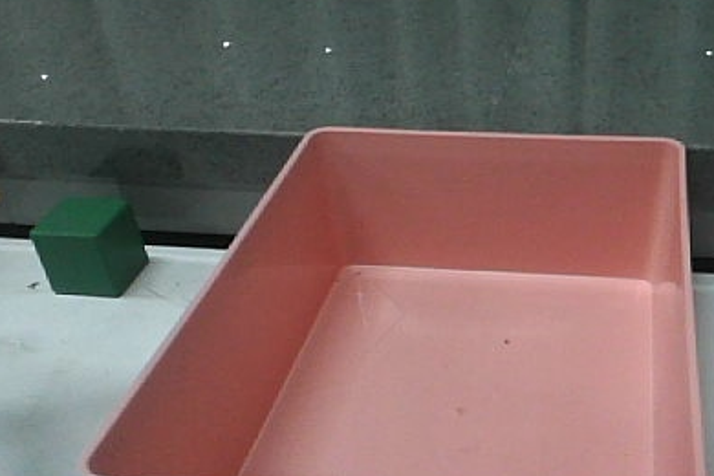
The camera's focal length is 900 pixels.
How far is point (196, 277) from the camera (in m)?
0.637
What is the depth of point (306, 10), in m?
0.774
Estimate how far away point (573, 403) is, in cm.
51.8
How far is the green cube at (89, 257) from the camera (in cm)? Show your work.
Real size ≈ 6.6 cm
Opposite edges: (89, 198), (89, 295)
Apparent size = 295 - 198 = 97 px
Depth = focal length × real size / apparent size = 900 × 6.6 / 97 = 61.2 cm
